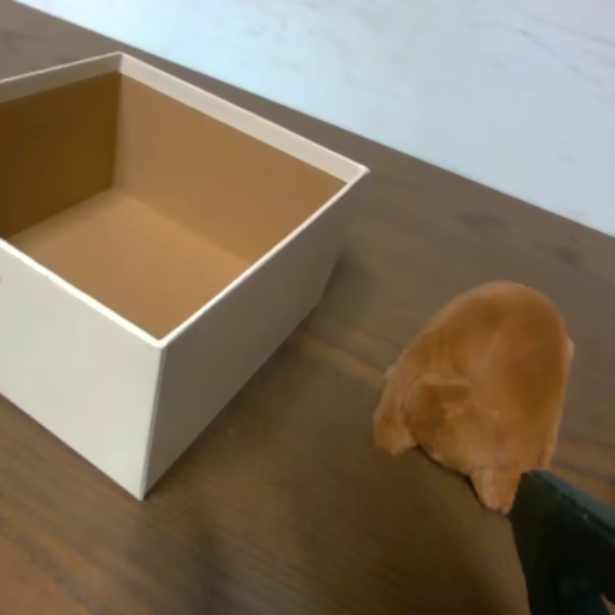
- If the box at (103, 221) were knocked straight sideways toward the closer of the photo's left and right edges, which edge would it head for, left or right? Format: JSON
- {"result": "left"}
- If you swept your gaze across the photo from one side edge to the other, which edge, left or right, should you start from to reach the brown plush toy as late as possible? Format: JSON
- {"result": "left"}
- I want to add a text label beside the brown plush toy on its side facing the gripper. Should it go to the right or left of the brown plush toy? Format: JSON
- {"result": "left"}
